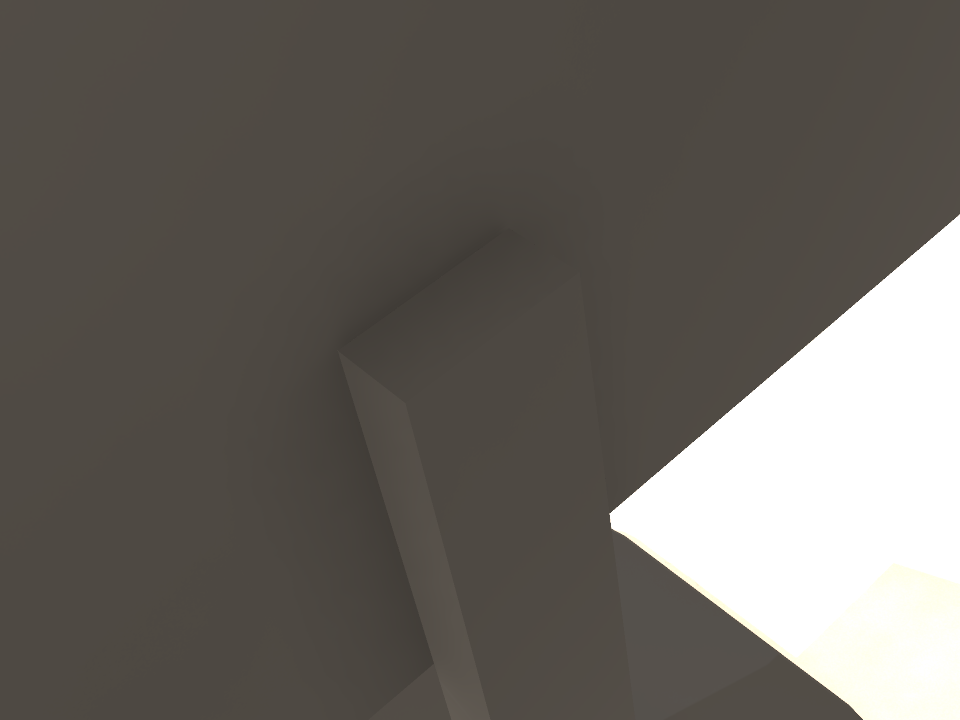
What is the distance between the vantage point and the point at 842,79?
17.04 inches

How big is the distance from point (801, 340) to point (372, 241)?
0.221 m

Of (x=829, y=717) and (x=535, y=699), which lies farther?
(x=829, y=717)

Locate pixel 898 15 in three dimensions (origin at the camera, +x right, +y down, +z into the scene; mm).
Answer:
(128, -105, 437)

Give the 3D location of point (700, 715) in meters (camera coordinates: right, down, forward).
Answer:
(0.085, 0.138, 0.554)

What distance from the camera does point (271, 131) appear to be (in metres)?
0.290

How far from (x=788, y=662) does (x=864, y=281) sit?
15.8cm

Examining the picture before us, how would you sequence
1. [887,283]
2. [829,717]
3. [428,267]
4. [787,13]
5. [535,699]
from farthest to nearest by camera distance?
[887,283], [829,717], [535,699], [787,13], [428,267]

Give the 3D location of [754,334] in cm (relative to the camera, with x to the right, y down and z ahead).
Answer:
(9.1, -0.8, 47.4)

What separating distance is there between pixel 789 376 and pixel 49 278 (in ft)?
1.540

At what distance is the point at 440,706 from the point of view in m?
0.573

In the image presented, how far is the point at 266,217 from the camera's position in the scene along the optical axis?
0.987 ft

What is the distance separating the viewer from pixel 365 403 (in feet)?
1.119

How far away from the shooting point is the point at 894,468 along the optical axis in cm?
63.4

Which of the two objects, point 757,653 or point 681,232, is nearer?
point 681,232

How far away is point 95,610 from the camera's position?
0.324 metres

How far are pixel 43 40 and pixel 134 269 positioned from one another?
53 mm

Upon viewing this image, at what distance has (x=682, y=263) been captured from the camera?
0.422 meters

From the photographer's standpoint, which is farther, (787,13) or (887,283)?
(887,283)

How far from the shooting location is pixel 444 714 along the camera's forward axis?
0.570 m

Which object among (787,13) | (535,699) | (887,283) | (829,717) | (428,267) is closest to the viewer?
(428,267)

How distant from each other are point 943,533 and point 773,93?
0.893 ft

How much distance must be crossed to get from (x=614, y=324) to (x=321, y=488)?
105 millimetres
